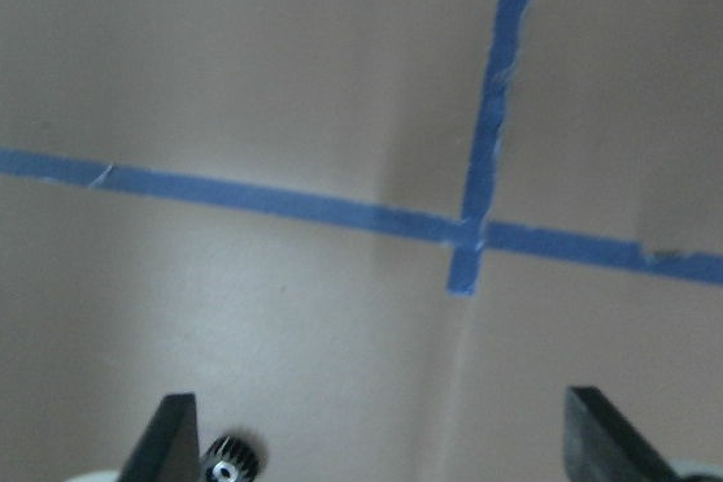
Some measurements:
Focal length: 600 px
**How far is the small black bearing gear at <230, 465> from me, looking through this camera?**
~23.3cm

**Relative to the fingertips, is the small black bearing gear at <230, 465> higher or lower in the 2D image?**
lower

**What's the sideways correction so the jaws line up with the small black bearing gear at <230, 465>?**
left by 5.1cm

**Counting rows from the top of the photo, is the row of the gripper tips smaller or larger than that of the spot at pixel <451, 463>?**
smaller

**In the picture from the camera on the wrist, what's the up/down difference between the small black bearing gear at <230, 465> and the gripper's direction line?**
down by 5.8cm

